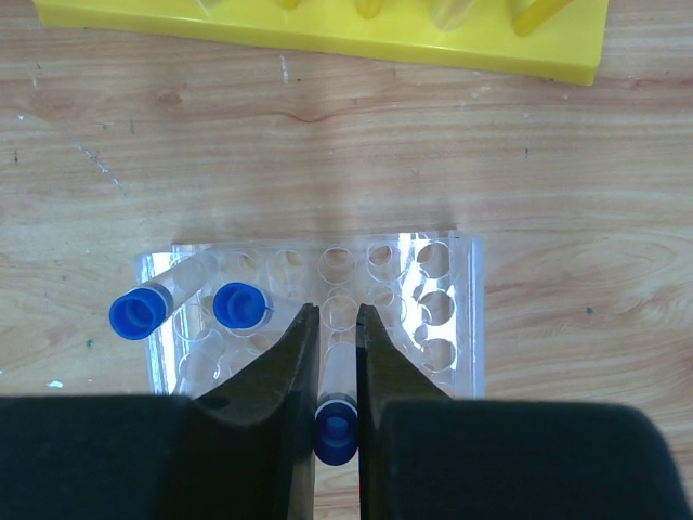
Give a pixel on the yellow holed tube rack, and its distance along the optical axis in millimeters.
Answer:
(340, 33), 186 millimeters

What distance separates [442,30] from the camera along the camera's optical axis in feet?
0.61

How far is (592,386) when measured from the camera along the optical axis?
224 millimetres

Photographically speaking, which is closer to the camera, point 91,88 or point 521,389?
point 91,88

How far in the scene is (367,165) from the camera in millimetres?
207

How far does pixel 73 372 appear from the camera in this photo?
0.22m

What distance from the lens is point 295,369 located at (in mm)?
92

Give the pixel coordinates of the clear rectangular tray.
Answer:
(437, 325)

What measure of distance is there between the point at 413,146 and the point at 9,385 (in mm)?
215

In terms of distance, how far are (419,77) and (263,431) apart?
7.18 inches

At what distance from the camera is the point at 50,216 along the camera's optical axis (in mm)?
208

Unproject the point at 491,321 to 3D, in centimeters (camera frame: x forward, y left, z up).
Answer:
(21.8, -6.8, -2.9)

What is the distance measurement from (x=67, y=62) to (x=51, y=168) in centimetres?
4.5

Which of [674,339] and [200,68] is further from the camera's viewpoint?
[674,339]

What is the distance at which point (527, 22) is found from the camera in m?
0.18

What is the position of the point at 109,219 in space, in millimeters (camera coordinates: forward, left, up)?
(208, 104, 18)

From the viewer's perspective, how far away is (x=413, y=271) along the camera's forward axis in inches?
8.33

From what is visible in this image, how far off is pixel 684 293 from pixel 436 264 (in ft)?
0.40
